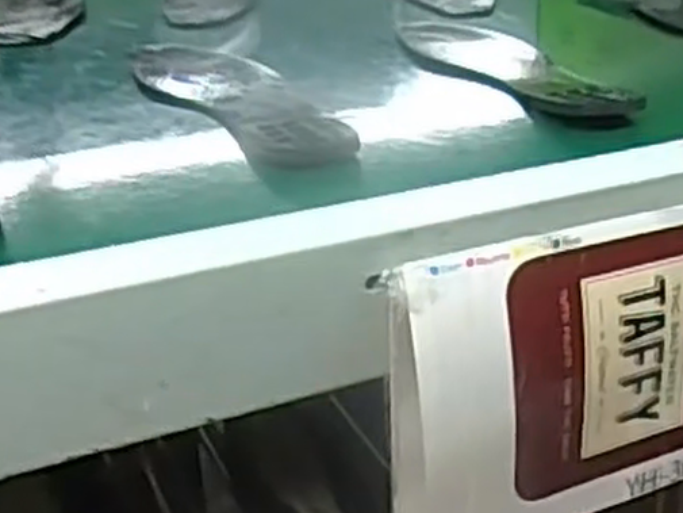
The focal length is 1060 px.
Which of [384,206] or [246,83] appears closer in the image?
[384,206]

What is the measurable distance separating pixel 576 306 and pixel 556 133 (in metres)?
0.159

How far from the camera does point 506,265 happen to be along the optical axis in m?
0.520

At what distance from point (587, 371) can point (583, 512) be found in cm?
9.0

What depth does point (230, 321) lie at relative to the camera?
489 mm

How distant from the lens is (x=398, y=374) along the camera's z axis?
523 millimetres

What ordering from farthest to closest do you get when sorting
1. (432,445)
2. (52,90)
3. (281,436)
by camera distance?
(281,436) → (52,90) → (432,445)

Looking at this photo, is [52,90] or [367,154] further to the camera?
[52,90]

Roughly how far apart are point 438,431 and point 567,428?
0.271 ft

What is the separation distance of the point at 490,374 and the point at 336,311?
0.282 ft

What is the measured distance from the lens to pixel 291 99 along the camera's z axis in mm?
698

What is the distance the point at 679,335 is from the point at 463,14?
46.3 cm

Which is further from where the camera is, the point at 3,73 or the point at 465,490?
the point at 3,73

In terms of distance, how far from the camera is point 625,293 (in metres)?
0.549

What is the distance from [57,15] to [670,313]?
0.581m

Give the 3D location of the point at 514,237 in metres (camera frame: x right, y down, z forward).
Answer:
(0.088, -0.010, 0.532)

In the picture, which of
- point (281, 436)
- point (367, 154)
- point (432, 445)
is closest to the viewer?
point (432, 445)

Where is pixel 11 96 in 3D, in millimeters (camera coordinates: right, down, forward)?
(-214, -103, 729)

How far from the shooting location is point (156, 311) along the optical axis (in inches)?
18.75

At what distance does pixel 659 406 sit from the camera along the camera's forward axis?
1.909ft

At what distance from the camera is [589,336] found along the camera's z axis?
21.48 inches

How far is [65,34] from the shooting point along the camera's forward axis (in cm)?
87.9

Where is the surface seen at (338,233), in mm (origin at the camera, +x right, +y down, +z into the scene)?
(-1, -11, 501)
